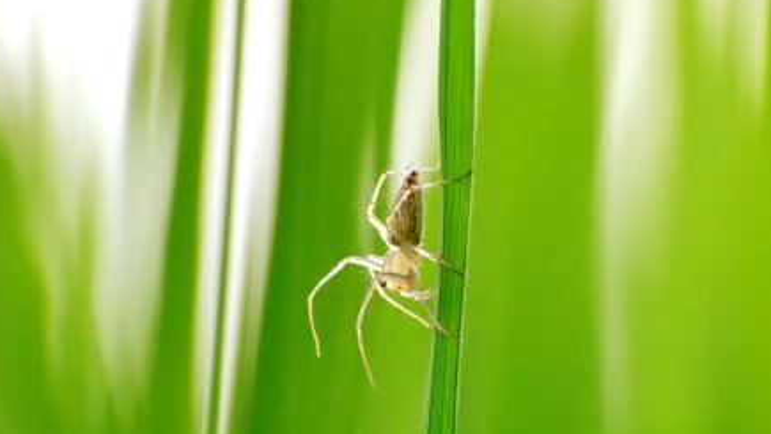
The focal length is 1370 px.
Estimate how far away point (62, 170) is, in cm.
11.9
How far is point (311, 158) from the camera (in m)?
0.11
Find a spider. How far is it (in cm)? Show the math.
Pixel: (394, 257)
Edges: (371, 385), (424, 170)
Span in pixels = sqrt((424 - 371)^2 + (385 - 170)^2) = 221 px
Physical span: about 1.7 cm
Distance = focal length * physical span / span in pixels = 1370 * 1.7 / 221 = 10.5 cm
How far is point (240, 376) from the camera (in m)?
0.11
